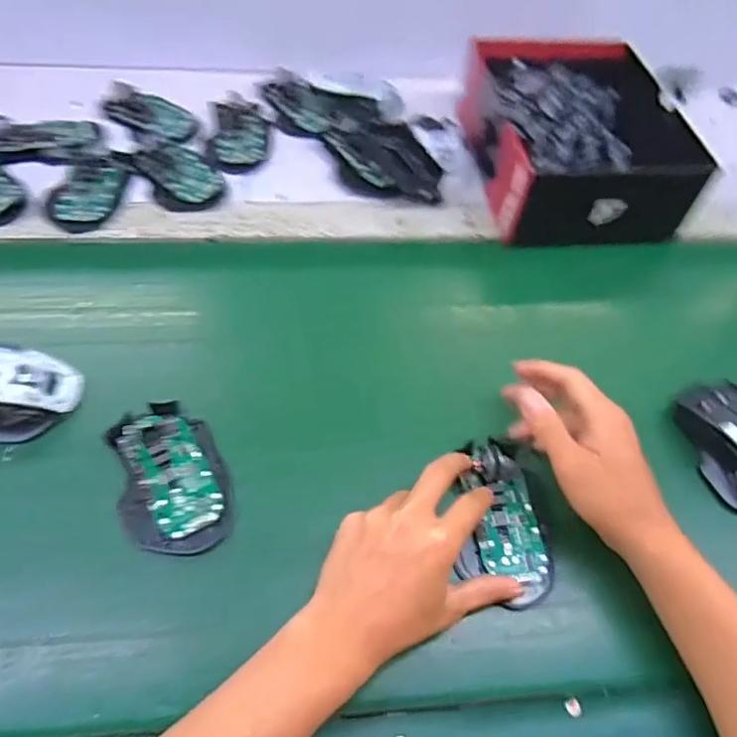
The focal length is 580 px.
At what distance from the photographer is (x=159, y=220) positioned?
1.840ft

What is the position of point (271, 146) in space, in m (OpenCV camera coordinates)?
(-0.107, -0.245, 0.639)

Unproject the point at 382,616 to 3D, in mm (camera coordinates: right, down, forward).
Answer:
(8, 140, 326)

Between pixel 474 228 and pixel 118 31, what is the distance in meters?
1.108

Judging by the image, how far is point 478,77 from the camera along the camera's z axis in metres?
0.639

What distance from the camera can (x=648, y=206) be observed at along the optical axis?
0.570 metres

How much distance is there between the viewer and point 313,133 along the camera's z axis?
25.21 inches

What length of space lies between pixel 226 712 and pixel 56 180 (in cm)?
52.0

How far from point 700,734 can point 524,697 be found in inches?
4.03

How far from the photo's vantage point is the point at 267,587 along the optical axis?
57.2cm

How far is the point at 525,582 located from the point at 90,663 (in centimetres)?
28.0

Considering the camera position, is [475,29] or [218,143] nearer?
[218,143]

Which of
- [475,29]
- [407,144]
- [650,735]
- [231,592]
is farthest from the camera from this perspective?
[475,29]

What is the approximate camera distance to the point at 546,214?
24.28 inches

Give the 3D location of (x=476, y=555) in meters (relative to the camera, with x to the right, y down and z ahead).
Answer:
(0.075, 0.130, 0.402)

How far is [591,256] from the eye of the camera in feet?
2.039

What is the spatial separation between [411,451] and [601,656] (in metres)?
0.326

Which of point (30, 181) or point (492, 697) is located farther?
point (30, 181)

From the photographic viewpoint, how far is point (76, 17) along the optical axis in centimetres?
120.3

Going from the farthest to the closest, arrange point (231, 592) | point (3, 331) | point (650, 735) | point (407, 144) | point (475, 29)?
point (475, 29) > point (407, 144) > point (231, 592) > point (3, 331) > point (650, 735)

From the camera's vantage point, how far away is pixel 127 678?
350mm

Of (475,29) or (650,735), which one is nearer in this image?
(650,735)

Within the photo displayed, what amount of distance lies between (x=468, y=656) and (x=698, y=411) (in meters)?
0.262
